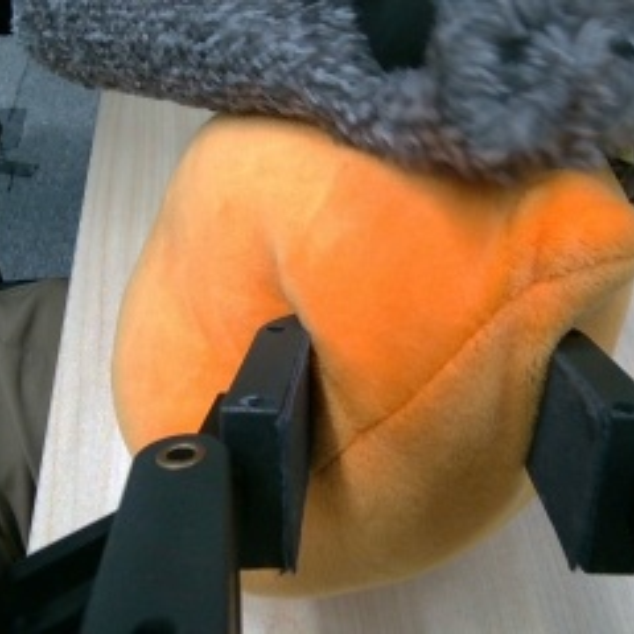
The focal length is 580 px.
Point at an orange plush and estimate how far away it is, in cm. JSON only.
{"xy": [421, 265], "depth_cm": 8.2}
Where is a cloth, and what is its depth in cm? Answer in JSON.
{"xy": [328, 54], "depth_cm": 10.3}
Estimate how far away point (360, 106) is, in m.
0.100
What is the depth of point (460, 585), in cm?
15.7
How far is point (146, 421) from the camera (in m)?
0.103
